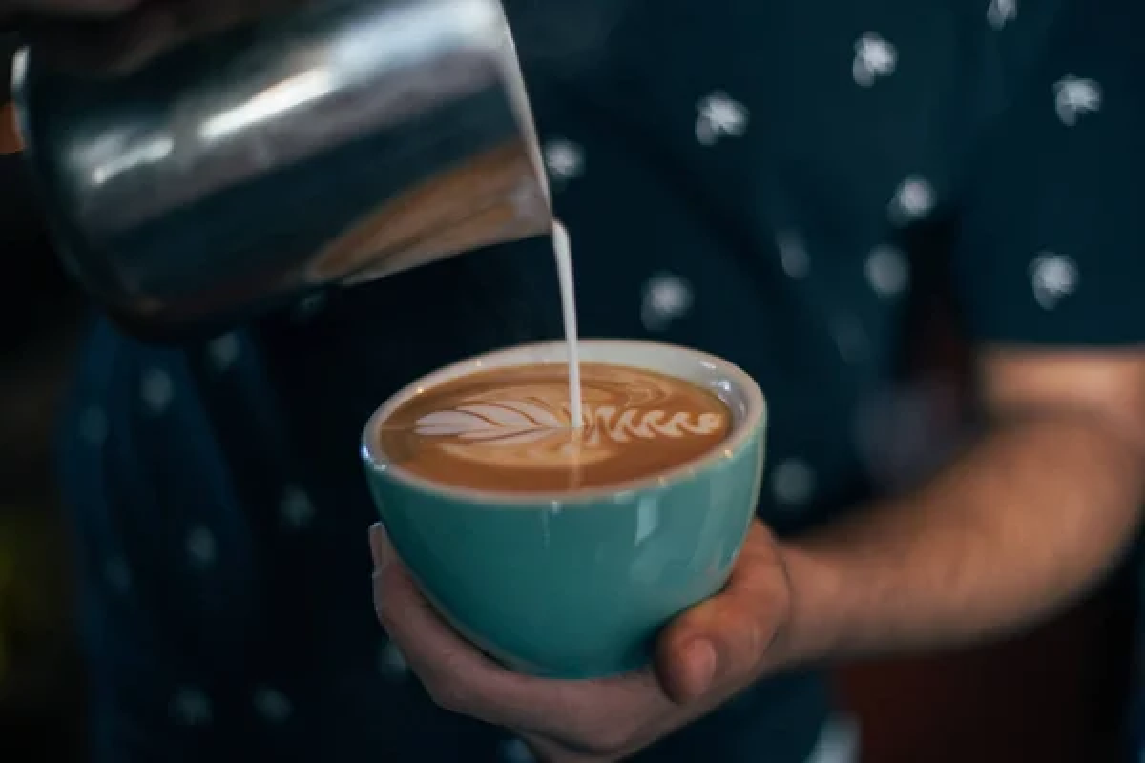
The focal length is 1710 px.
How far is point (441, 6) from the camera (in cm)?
45.6
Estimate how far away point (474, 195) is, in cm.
47.6
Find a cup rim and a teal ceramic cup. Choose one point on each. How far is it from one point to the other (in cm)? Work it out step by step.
Cup rim: pixel (567, 494), depth ≈ 44.2 cm
Teal ceramic cup: pixel (579, 538), depth ≈ 44.4 cm
Difference in the image plane ≈ 1.2 cm
Depth difference = 44.4 - 44.2 = 0.2 cm
Distance = √(difference in the image plane² + depth difference²) = √(1.2² + 0.2²) = 1.2 cm
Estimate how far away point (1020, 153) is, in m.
0.644
